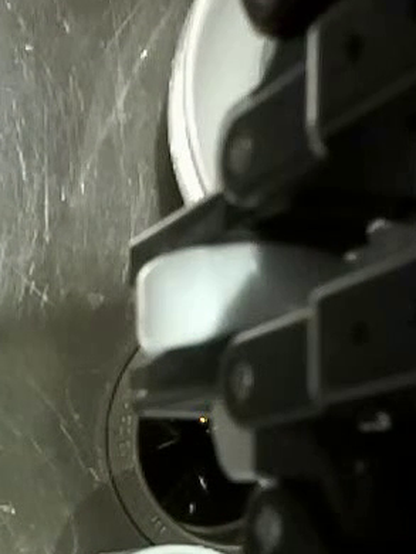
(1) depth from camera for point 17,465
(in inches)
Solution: The distance from the camera to point 17,465 is 15.6 inches.
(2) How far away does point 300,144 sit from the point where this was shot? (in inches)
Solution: Measured from the camera, point 300,144 is 4.9 inches away.
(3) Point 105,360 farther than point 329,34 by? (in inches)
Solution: The difference in camera distance, point 105,360 minus point 329,34, is 12.0 inches.
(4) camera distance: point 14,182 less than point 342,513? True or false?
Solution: false
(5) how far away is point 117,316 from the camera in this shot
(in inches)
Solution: From the viewpoint of this photo, point 117,316 is 16.6 inches away.
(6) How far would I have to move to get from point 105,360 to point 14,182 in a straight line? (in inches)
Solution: The direct distance between point 105,360 and point 14,182 works out to 3.0 inches.
